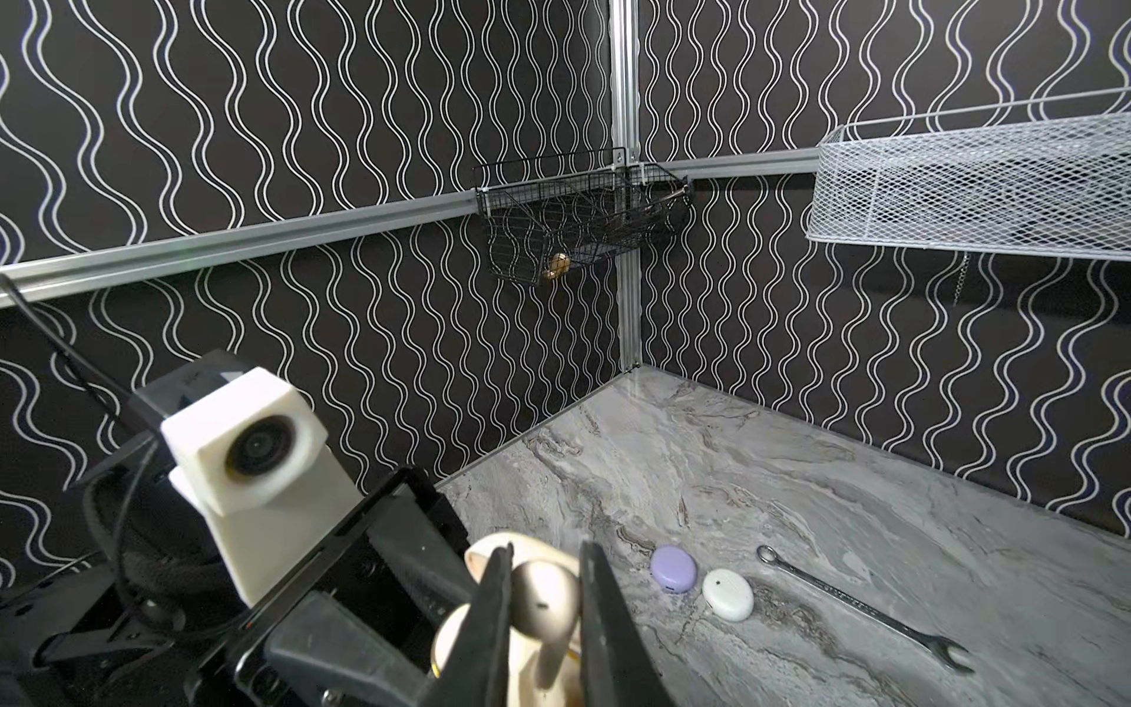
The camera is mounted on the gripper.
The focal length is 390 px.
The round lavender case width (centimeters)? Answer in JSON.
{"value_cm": 4.9}
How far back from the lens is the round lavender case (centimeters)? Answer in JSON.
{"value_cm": 44.5}
